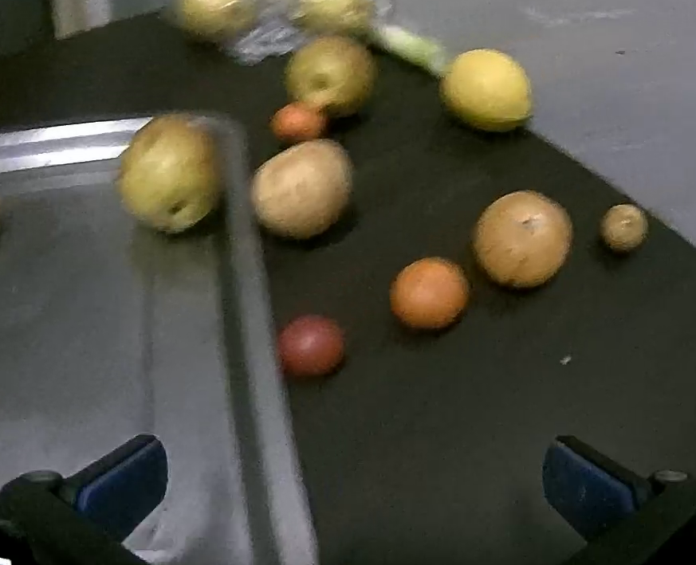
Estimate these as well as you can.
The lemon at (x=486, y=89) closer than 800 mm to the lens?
yes
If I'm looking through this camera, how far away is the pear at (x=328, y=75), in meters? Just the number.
0.342
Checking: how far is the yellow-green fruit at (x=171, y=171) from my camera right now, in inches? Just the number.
10.2
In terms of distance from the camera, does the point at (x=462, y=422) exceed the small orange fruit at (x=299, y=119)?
no
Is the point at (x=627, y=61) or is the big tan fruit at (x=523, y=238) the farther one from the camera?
point at (x=627, y=61)
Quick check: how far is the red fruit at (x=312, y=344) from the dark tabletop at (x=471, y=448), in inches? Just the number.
3.0
